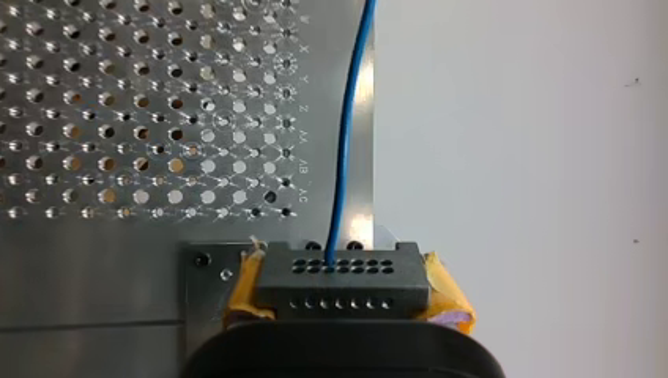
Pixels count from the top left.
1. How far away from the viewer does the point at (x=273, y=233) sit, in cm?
approx. 31.6cm
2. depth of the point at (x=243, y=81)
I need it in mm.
approx. 313mm
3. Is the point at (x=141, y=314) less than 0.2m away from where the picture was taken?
no
